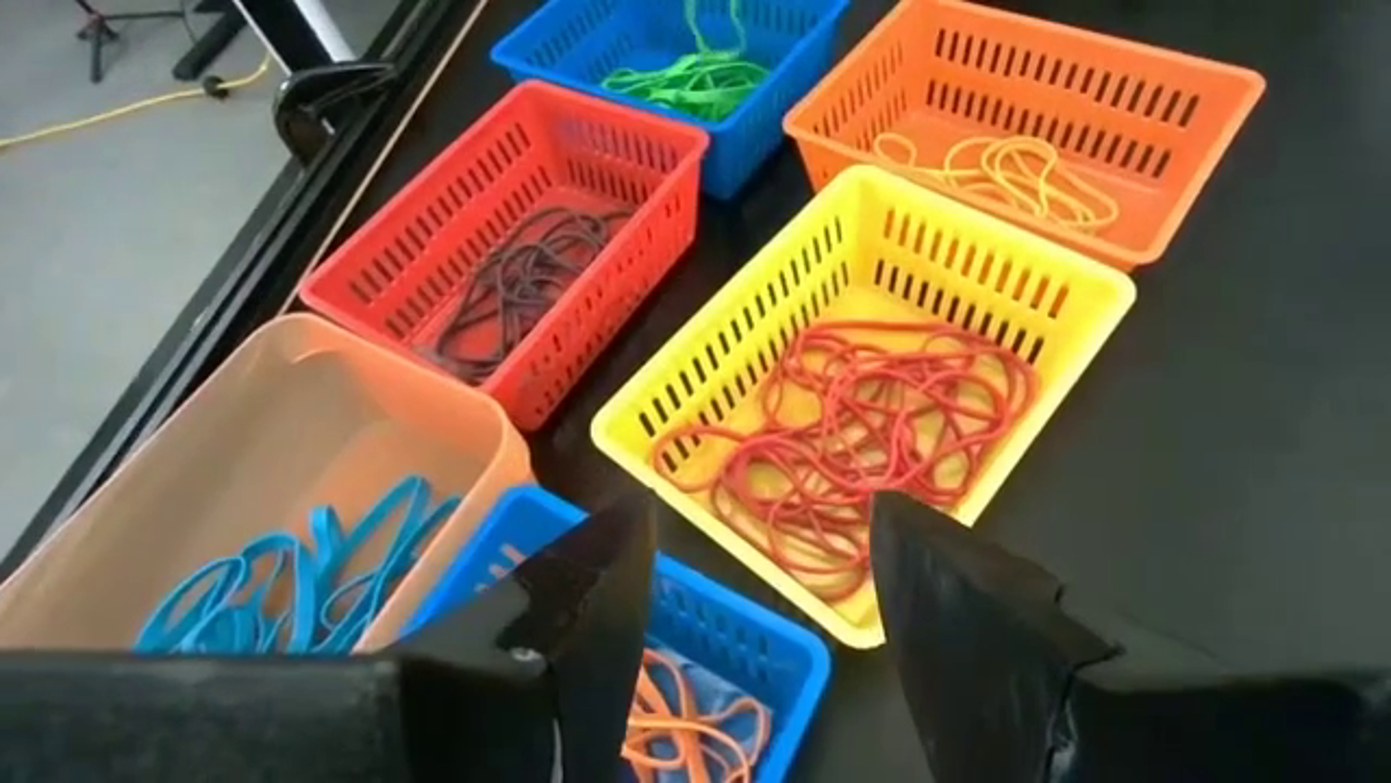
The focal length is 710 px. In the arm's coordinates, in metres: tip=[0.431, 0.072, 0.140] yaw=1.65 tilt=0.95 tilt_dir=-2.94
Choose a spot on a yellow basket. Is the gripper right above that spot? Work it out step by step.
Yellow basket: pixel (872, 414)
Where the gripper would land: (801, 661)
Gap right in the picture ≈ 0.033 m
Gap up in the picture ≈ 0.104 m
Picture right, in the arm's axes = (cos(yaw), sin(yaw)) = (cos(1.65), sin(1.65)) = (-0.079, 0.997)
Picture up, in the arm's axes = (-sin(yaw), cos(yaw)) = (-0.997, -0.079)
Move = gap right × picture right + gap up × picture up = 0.033 × (-0.079, 0.997) + 0.104 × (-0.997, -0.079) = (-0.106, 0.025) m
New position = tip + move = (0.431, 0.072) + (-0.106, 0.025) = (0.325, 0.097) m
Distance to move = √((-0.106)² + 0.025²) = 0.109 m
Lined up (within 0.02 m)? 0.109 ≥ 0.02, so no
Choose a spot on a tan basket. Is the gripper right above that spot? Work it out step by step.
Tan basket: pixel (285, 470)
Where the gripper would land: (801, 661)
Gap right in the picture ≈ -0.210 m
Gap up in the picture ≈ 0.094 m
Picture right, in the arm's axes = (cos(yaw), sin(yaw)) = (cos(1.65), sin(1.65)) = (-0.079, 0.997)
Picture up, in the arm's axes = (-sin(yaw), cos(yaw)) = (-0.997, -0.079)
Move = gap right × picture right + gap up × picture up = -0.210 × (-0.079, 0.997) + 0.094 × (-0.997, -0.079) = (-0.077, -0.217) m
New position = tip + move = (0.431, 0.072) + (-0.077, -0.217) = (0.354, -0.145) m
Distance to move = √((-0.077)² + (-0.217)²) = 0.230 m
Lined up (within 0.02 m)? 0.230 ≥ 0.02, so no
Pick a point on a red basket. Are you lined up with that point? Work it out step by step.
Red basket: pixel (511, 240)
Where the gripper would land: (801, 661)
Gap right in the picture ≈ -0.132 m
Gap up in the picture ≈ 0.224 m
Picture right, in the arm's axes = (cos(yaw), sin(yaw)) = (cos(1.65), sin(1.65)) = (-0.079, 0.997)
Picture up, in the arm's axes = (-sin(yaw), cos(yaw)) = (-0.997, -0.079)
Move = gap right × picture right + gap up × picture up = -0.132 × (-0.079, 0.997) + 0.224 × (-0.997, -0.079) = (-0.213, -0.149) m
New position = tip + move = (0.431, 0.072) + (-0.213, -0.149) = (0.218, -0.077) m
Distance to move = √((-0.213)² + (-0.149)²) = 0.260 m
Lined up (within 0.02 m)? 0.260 ≥ 0.02, so no
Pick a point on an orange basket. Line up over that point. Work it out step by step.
Orange basket: pixel (1022, 120)
Where the gripper would land: (801, 661)
Gap right in the picture ≈ 0.124 m
Gap up in the picture ≈ 0.253 m
Picture right, in the arm's axes = (cos(yaw), sin(yaw)) = (cos(1.65), sin(1.65)) = (-0.079, 0.997)
Picture up, in the arm's axes = (-sin(yaw), cos(yaw)) = (-0.997, -0.079)
Move = gap right × picture right + gap up × picture up = 0.124 × (-0.079, 0.997) + 0.253 × (-0.997, -0.079) = (-0.262, 0.104) m
New position = tip + move = (0.431, 0.072) + (-0.262, 0.104) = (0.169, 0.176) m
Distance to move = √((-0.262)² + 0.104²) = 0.282 m
Lined up before moving (within 0.02 m)? 0.282 ≥ 0.02, so no
